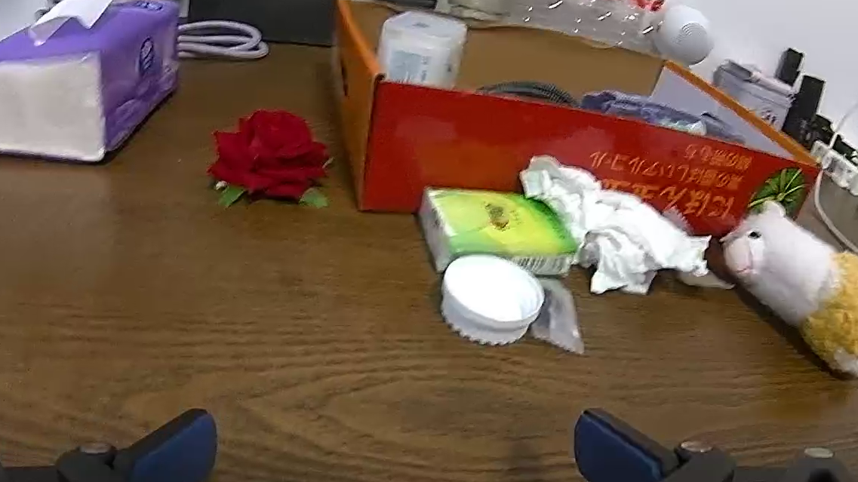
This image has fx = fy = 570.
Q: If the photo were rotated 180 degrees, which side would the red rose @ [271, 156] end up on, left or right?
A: right
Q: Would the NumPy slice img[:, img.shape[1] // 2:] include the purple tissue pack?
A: no
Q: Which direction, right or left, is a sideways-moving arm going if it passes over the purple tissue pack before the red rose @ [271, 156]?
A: right
